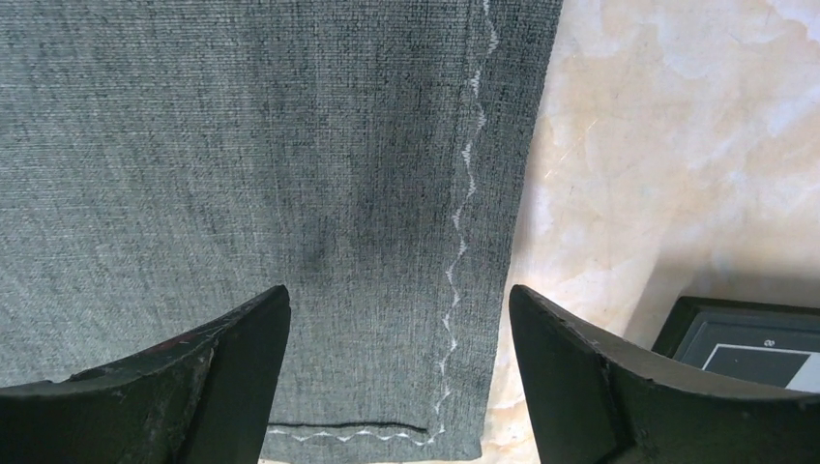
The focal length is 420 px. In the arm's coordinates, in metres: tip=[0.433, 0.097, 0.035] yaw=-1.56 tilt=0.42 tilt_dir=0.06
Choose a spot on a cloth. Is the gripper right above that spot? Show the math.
Cloth: at (254, 145)
Going straight down, the gripper lands at: (400, 273)
Error right in the image ≈ -0.047 m
Error up in the image ≈ 0.050 m
Image right, in the arm's axes = (cos(yaw), sin(yaw)) = (cos(-1.56), sin(-1.56)) = (0.011, -1.000)
Image up, in the arm's axes = (-sin(yaw), cos(yaw)) = (1.000, 0.011)
Move = error right × image right + error up × image up = -0.047 × (0.011, -1.000) + 0.050 × (1.000, 0.011) = (0.049, 0.048) m
Goal = tip + move = (0.433, 0.097) + (0.049, 0.048) = (0.482, 0.145) m
Length of the move = √(0.049² + 0.048²) = 0.069 m
Lined up (within 0.02 m)? 0.069 ≥ 0.02, so no
